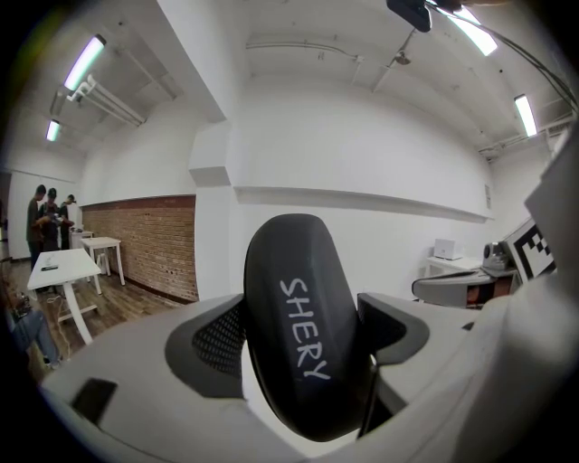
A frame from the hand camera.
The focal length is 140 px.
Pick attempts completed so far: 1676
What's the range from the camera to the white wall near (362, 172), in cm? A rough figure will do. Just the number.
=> 112
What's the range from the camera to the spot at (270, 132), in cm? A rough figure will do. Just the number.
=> 104
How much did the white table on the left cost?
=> I can't tell from the photo.
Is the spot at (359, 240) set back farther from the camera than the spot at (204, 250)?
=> Yes.
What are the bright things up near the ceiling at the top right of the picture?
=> Ceiling lights
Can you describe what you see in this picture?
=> My gripper is holding a black object with white lettering in a white-walled room with tables, a brick section of wall, and a few people standing off to the left.
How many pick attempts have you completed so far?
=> 1676 pick attempts
